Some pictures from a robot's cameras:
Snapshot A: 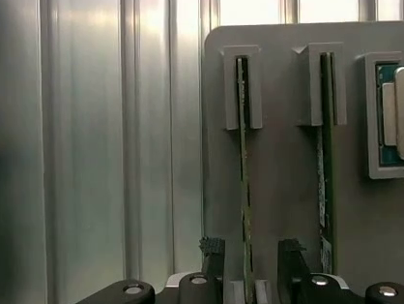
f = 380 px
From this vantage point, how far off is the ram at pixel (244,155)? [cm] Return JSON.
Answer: {"result_cm": 16.2}
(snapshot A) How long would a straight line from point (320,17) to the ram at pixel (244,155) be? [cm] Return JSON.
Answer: {"result_cm": 8.3}
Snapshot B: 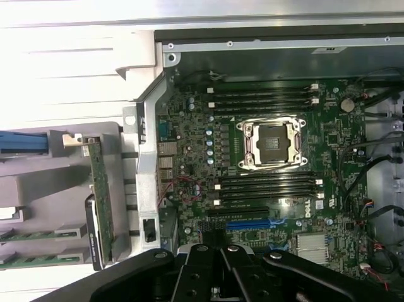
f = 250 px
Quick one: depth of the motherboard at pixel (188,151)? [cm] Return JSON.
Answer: {"result_cm": 35.7}
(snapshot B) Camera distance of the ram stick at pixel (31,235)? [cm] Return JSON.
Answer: {"result_cm": 35.7}
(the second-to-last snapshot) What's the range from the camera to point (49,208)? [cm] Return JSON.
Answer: {"result_cm": 20.1}
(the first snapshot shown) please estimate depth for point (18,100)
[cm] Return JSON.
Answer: {"result_cm": 19.6}
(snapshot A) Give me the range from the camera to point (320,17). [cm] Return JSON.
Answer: {"result_cm": 18.3}
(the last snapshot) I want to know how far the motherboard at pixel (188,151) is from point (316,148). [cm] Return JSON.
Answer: {"result_cm": 18.7}
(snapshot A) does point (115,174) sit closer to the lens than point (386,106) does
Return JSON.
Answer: {"result": false}
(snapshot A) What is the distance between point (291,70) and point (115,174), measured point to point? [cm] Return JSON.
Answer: {"result_cm": 10.2}
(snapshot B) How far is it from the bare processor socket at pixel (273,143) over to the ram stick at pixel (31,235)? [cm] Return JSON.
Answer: {"result_cm": 37.6}
